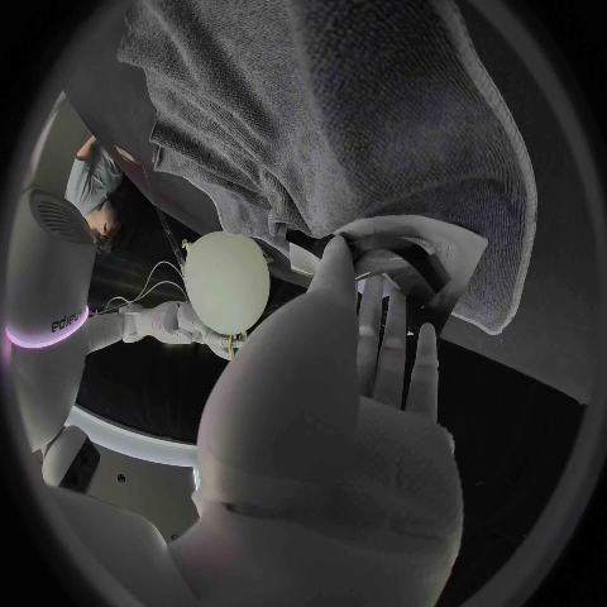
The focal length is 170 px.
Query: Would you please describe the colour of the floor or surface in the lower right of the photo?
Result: Black or very dark
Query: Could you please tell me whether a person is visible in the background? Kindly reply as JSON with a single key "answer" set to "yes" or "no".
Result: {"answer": "yes"}
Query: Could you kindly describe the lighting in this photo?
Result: Dim, with muted colours
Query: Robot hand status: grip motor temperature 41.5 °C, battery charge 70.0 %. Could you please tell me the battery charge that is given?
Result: The battery charge is 70.0 %.
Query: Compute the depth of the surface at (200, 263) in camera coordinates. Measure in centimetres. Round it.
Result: Around 26 centimeters
